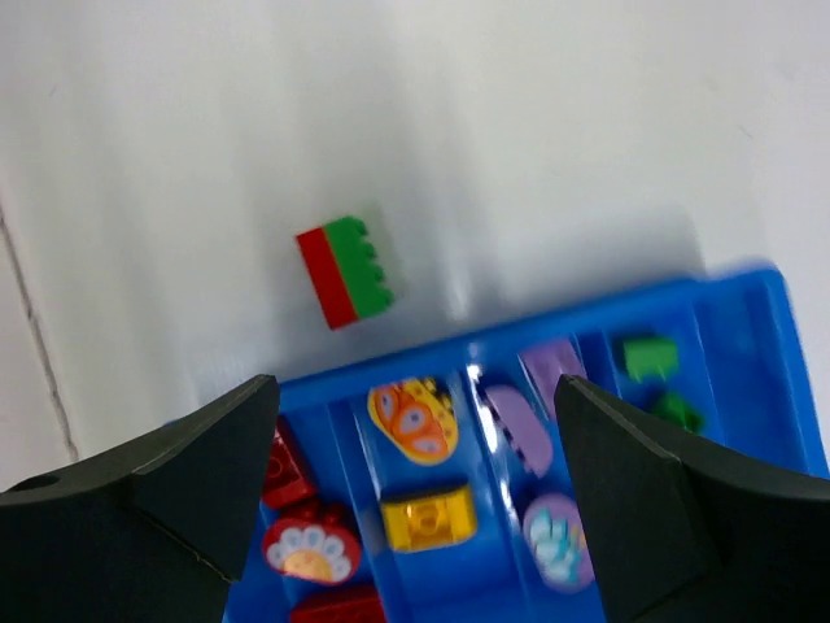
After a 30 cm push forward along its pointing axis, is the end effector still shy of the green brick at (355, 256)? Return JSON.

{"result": false}

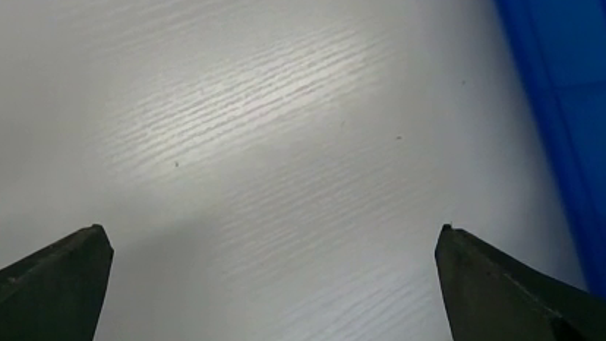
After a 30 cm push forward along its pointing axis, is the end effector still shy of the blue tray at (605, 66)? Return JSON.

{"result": false}

